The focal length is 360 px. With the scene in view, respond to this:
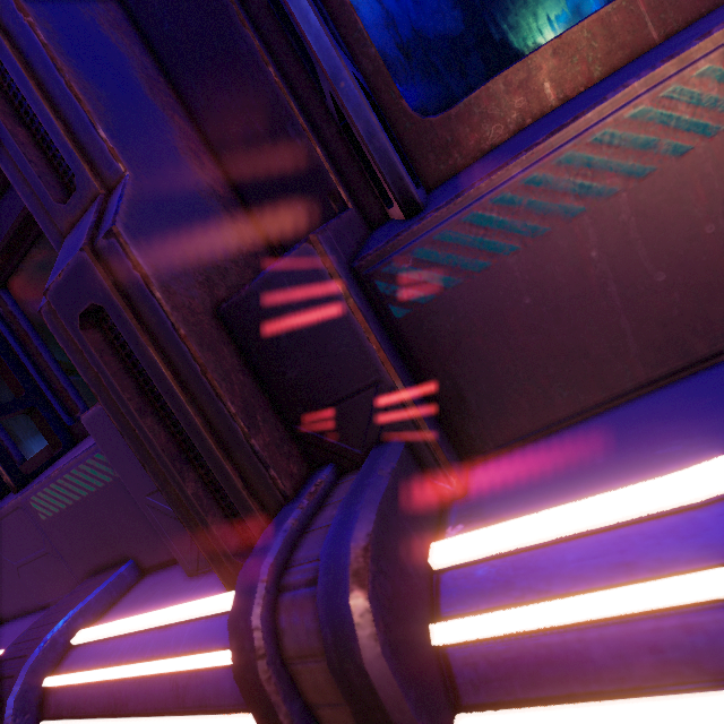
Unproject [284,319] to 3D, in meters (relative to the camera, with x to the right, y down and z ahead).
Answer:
(-0.20, -0.11, 0.94)

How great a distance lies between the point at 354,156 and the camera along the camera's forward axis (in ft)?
4.63

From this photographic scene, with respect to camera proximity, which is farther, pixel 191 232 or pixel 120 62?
pixel 120 62

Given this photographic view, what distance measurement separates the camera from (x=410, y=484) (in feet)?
2.73

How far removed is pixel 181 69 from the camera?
140 centimetres

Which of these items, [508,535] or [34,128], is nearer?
[508,535]

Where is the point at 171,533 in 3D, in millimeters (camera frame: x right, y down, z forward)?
(-728, 655, 1383)

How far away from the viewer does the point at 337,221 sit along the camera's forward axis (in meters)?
1.08

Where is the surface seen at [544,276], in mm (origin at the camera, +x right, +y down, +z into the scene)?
(449, -210, 890)

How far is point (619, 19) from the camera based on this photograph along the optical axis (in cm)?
123

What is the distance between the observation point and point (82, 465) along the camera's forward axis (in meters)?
1.68

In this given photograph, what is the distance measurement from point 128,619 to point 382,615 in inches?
50.8

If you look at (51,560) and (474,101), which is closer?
(474,101)

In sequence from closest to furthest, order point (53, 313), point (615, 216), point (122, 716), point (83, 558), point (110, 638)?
1. point (615, 216)
2. point (53, 313)
3. point (122, 716)
4. point (110, 638)
5. point (83, 558)

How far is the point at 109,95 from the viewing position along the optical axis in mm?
1059

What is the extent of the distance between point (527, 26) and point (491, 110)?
20.3 inches

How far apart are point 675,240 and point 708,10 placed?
110cm

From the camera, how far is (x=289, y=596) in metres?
0.68

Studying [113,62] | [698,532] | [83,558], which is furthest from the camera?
[83,558]

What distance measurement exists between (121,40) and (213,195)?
0.61 meters

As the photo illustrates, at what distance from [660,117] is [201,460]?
138 centimetres

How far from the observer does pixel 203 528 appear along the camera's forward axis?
3.36ft

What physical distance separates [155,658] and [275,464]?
760mm
